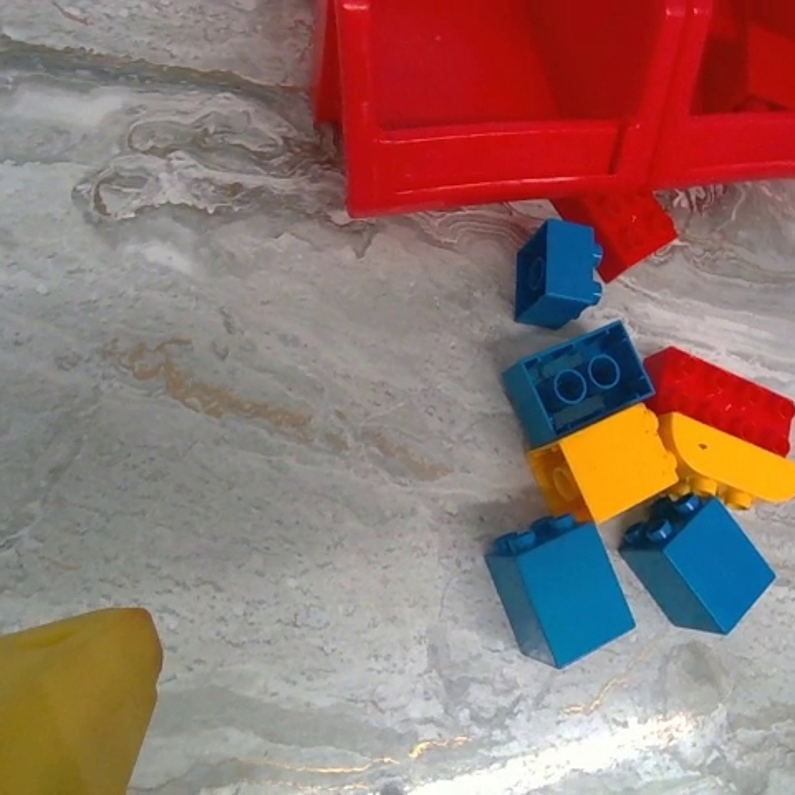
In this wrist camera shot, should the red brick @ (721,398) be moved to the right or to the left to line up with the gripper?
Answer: left
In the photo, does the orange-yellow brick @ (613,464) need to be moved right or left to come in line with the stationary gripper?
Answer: left
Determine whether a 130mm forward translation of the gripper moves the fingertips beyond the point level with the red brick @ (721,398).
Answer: no
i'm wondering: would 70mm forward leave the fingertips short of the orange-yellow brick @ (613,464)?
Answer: yes
